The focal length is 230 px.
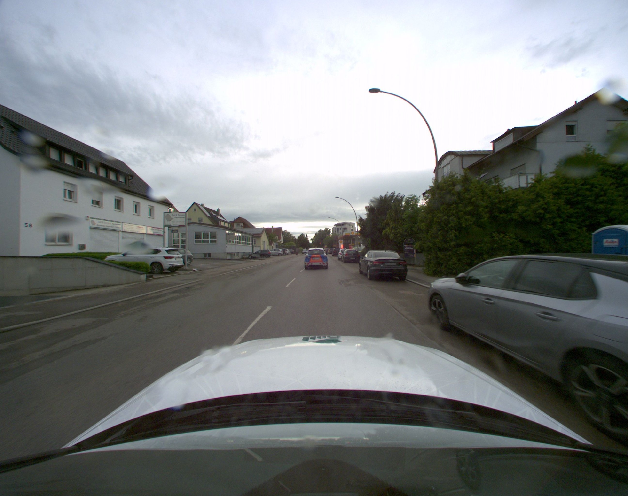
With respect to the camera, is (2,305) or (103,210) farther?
(103,210)

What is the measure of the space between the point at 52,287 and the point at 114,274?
120 inches

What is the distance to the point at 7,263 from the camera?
37.6 ft

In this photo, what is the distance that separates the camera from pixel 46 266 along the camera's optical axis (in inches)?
450

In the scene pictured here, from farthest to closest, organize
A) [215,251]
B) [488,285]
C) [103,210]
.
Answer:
[215,251] > [103,210] > [488,285]

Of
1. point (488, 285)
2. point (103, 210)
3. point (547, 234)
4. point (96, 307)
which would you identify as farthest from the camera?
point (103, 210)

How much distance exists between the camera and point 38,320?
5524 millimetres

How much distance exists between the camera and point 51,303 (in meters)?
7.13

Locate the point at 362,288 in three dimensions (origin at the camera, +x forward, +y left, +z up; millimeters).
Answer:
(8530, -1585, -1503)

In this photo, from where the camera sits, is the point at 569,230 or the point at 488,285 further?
the point at 569,230

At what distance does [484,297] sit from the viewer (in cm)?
329

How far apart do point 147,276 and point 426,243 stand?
1465cm

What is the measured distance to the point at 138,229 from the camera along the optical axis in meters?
24.2

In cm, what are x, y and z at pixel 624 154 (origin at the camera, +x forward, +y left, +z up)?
(365, -475, 141)

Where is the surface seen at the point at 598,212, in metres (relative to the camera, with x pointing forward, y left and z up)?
(10.25, -12.20, 1.45)

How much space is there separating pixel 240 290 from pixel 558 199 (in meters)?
13.7

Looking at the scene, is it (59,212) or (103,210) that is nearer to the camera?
(59,212)

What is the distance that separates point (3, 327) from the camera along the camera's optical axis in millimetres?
4904

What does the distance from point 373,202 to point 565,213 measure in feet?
52.1

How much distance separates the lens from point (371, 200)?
2666 centimetres

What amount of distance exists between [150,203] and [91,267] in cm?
1742

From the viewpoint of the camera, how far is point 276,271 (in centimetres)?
1635

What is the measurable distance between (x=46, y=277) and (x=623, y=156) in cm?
1981
